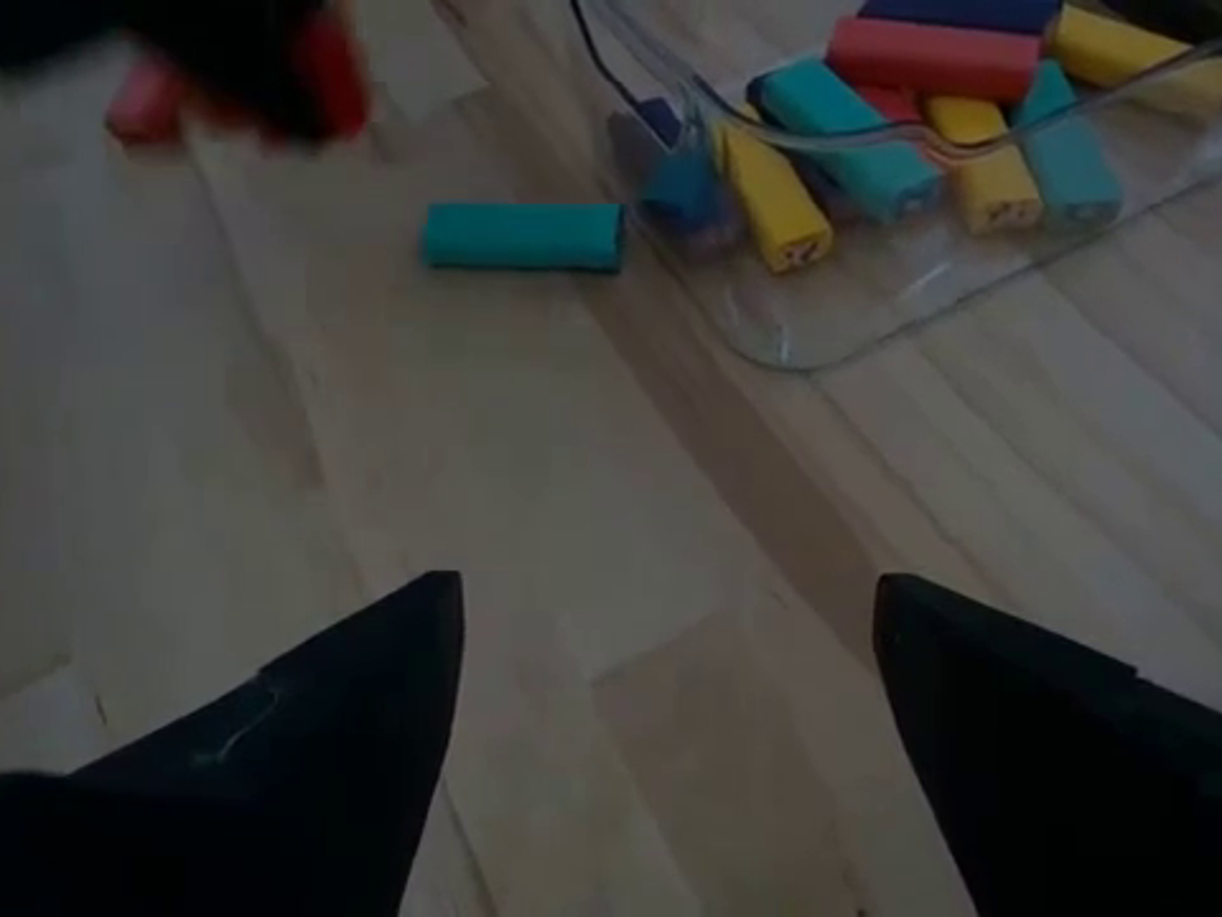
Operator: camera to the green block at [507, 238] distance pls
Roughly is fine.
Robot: 31 cm
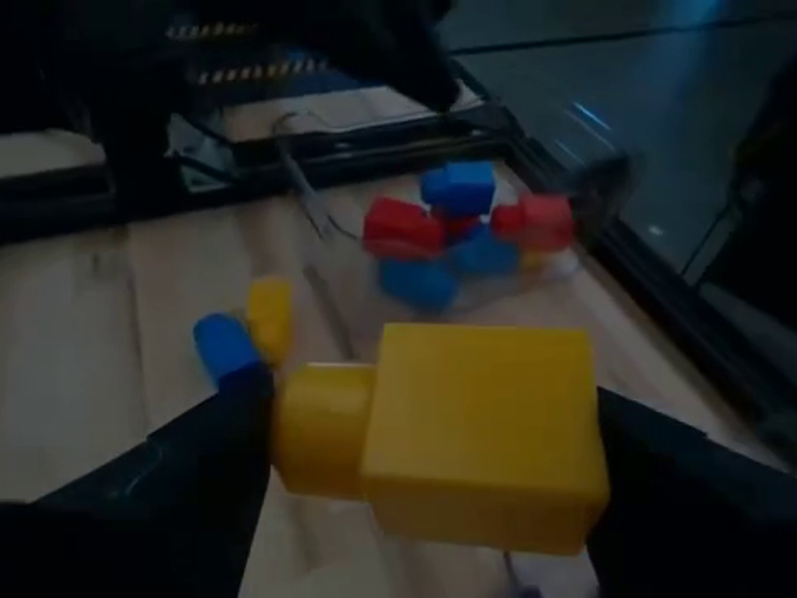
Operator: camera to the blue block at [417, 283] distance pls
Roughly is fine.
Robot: 42 cm
